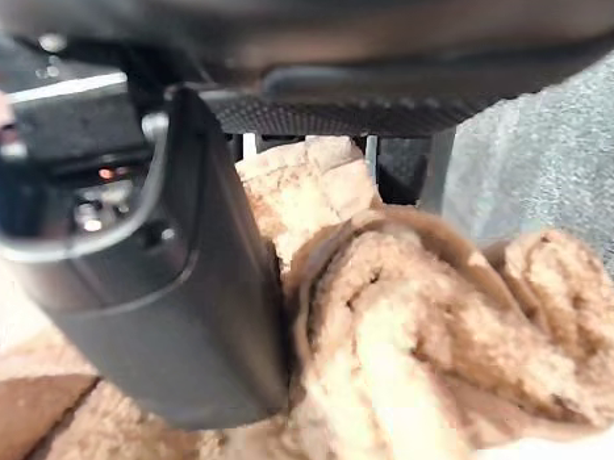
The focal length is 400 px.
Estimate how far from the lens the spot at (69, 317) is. 6.3 centimeters
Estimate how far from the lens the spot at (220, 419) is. 8.2 centimeters
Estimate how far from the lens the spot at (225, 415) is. 8.2 centimeters
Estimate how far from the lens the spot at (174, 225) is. 5.8 centimeters
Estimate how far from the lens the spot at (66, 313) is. 6.2 centimeters
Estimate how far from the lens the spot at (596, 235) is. 54.5 centimeters
